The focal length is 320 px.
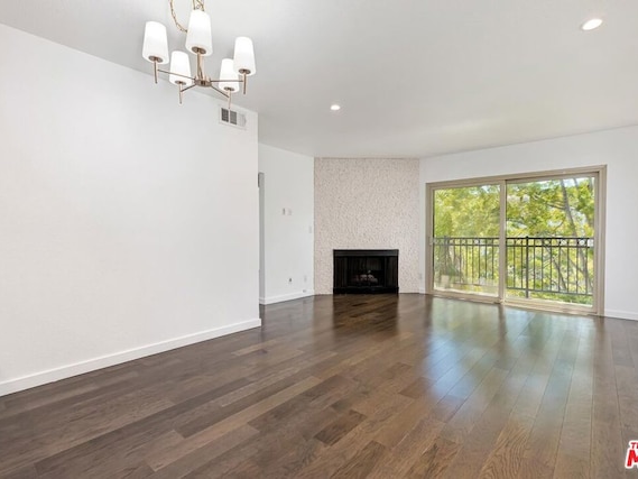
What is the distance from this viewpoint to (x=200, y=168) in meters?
3.31

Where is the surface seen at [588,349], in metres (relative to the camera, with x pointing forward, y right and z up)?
(3.10, 2.61, -1.07)

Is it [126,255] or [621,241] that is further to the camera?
[621,241]

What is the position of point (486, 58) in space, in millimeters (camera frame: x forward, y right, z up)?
(2569, 1344, 1453)

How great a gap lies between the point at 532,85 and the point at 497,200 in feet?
8.56

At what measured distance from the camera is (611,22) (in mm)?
2107

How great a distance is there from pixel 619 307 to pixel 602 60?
11.1 ft

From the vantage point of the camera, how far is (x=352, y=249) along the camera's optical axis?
612cm

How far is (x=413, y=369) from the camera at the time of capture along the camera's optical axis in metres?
2.62

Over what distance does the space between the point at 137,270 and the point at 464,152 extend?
5266 mm

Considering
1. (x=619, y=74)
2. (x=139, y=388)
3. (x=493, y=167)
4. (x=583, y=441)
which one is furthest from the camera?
(x=493, y=167)

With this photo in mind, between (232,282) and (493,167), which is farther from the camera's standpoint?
(493,167)

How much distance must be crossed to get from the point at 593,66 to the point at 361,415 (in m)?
3.32

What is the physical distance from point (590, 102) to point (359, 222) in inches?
144

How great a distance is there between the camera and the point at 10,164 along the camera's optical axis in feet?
7.41

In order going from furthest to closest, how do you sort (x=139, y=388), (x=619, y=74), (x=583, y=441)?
1. (x=619, y=74)
2. (x=139, y=388)
3. (x=583, y=441)

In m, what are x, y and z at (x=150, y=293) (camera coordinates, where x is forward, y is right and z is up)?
(2.97, -1.56, -0.50)

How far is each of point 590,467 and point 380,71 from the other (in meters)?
2.95

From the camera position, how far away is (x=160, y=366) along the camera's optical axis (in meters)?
2.73

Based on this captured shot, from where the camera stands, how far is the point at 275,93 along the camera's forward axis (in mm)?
3260

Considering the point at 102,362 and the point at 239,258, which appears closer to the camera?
the point at 102,362

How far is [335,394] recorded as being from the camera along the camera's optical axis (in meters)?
2.23

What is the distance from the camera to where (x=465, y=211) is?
5666mm
